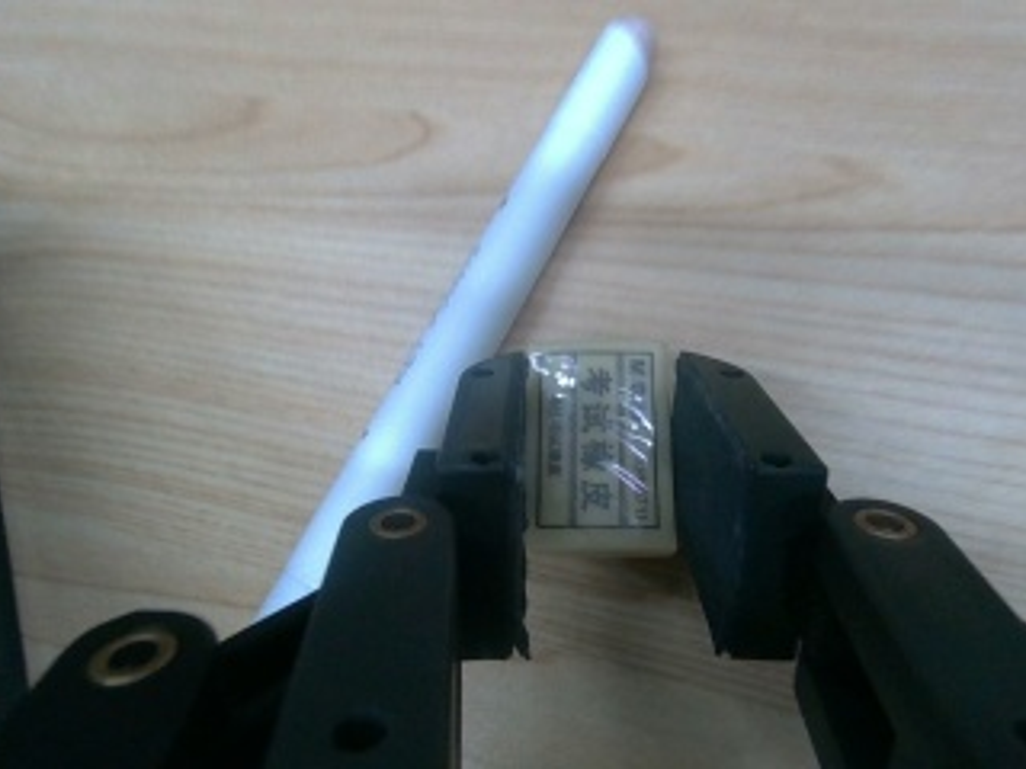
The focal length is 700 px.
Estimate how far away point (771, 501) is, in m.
0.07
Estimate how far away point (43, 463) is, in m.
0.13
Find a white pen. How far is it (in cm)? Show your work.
Pixel: (463, 338)
Endpoints: (439, 309), (497, 344)
Span in the image = √((497 - 439)² + (344 - 309)²) = 68 px
Actual span ≈ 1.1 cm
Distance = focal length · actual span / span in the image = 700 · 1.1 / 68 = 11.3 cm
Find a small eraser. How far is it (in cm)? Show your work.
Pixel: (601, 469)
Endpoints: (601, 347), (601, 552)
Span in the image = 552 - 347 = 205 px
Actual span ≈ 2.7 cm
Distance = focal length · actual span / span in the image = 700 · 2.7 / 205 = 9.2 cm
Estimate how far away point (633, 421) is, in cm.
9.2
